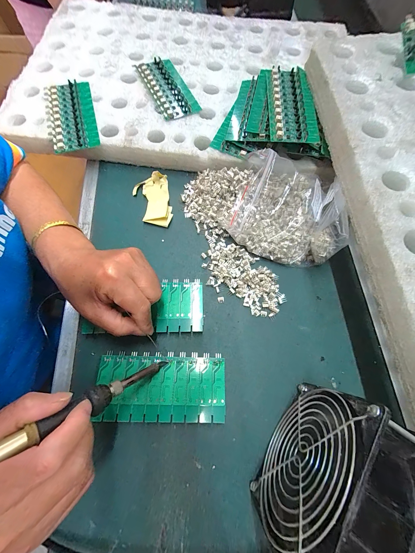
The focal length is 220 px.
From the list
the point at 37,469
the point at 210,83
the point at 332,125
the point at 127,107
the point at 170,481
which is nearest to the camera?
the point at 37,469

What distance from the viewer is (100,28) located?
15.87 inches

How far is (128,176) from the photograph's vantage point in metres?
0.340

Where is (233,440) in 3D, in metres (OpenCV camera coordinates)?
(0.027, 0.174, 0.229)

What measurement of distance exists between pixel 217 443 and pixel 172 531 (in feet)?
0.266

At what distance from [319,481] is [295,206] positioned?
291 mm

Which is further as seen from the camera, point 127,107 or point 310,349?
point 127,107

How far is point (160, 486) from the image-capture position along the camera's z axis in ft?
0.700

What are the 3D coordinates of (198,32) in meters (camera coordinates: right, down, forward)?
(-0.017, -0.476, 0.420)

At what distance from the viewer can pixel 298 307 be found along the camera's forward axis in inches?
10.96

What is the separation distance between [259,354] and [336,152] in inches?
10.33

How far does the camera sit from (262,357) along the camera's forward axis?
25.7 centimetres

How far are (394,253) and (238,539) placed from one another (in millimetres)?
300

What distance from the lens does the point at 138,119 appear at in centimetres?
33.0

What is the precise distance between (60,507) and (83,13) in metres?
0.725

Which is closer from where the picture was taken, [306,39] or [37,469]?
[37,469]

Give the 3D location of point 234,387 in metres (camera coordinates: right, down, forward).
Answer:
(0.031, 0.127, 0.245)

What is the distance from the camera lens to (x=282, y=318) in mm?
273

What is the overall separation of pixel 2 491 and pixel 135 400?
11.5 cm

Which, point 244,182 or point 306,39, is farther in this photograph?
point 306,39

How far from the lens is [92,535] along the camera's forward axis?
19.9cm

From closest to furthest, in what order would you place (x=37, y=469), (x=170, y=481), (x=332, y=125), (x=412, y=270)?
(x=37, y=469) → (x=412, y=270) → (x=170, y=481) → (x=332, y=125)

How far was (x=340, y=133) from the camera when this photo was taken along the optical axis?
0.828 ft
